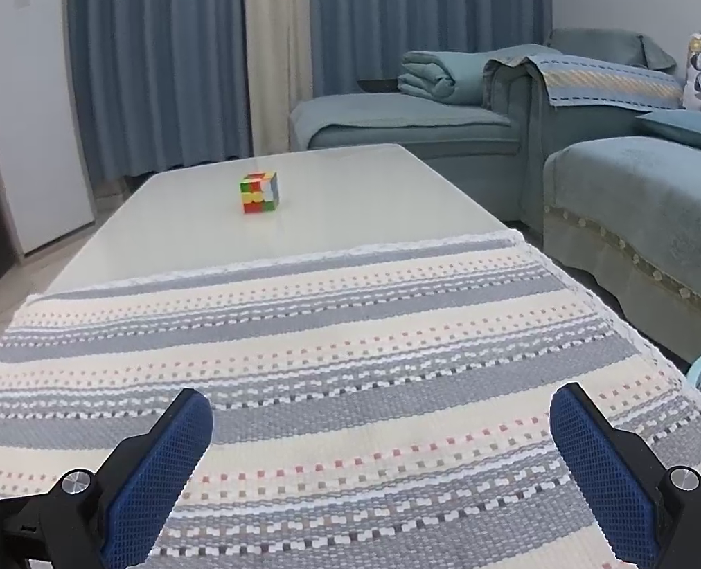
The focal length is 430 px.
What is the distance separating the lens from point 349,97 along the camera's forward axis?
5.936 ft

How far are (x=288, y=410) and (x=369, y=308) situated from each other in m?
0.15

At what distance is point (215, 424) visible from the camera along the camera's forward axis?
0.30 m

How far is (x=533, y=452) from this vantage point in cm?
25.0

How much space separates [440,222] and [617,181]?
0.61 meters

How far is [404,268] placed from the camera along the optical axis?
495 millimetres

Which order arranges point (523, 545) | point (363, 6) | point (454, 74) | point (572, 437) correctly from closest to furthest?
point (572, 437) → point (523, 545) → point (454, 74) → point (363, 6)

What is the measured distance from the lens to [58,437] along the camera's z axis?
0.907 ft

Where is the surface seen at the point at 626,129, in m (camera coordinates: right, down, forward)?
(0.884, -0.502, 1.106)

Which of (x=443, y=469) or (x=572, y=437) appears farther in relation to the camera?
(x=443, y=469)

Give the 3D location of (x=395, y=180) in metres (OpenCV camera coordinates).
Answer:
(0.087, -0.205, 0.824)

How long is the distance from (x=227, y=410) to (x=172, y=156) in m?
2.14

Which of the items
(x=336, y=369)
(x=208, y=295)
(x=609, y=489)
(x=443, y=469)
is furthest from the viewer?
(x=208, y=295)

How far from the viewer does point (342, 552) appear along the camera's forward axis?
0.670 feet

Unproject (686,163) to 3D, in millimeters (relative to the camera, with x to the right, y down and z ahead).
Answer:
(822, -296, 784)

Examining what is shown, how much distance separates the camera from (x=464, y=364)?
0.34 m

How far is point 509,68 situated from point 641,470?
149.1 cm

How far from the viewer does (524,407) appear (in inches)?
11.30

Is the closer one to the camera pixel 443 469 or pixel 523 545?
pixel 523 545

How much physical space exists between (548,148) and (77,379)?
4.282ft

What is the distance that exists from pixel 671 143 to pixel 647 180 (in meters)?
0.33

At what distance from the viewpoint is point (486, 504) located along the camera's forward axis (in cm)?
22.2
